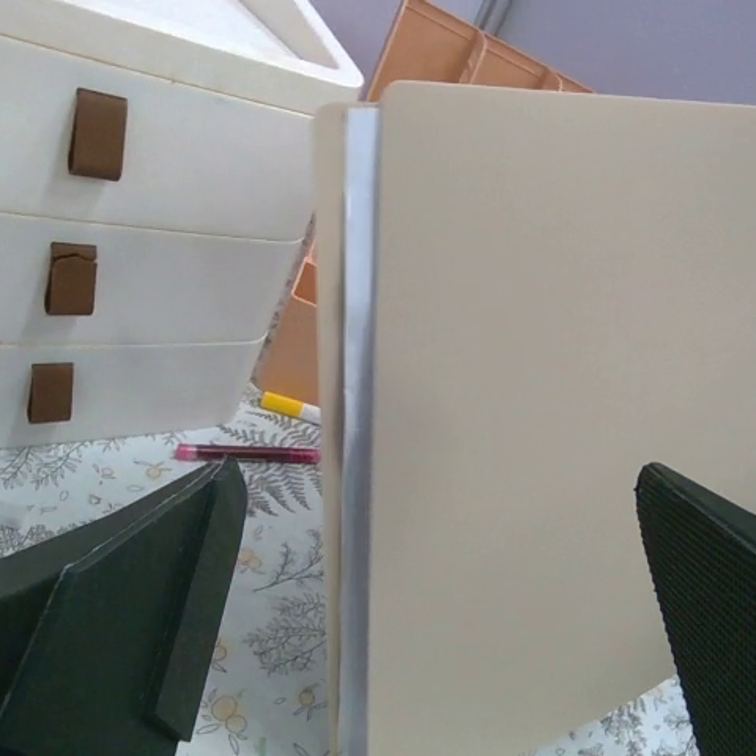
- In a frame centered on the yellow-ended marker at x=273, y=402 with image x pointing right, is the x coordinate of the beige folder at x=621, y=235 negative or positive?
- positive
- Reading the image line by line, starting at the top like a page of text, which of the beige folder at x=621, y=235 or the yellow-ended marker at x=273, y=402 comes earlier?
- the beige folder
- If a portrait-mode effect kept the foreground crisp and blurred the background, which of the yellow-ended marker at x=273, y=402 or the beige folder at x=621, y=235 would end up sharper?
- the beige folder
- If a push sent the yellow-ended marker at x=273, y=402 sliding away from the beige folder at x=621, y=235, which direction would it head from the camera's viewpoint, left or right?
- left
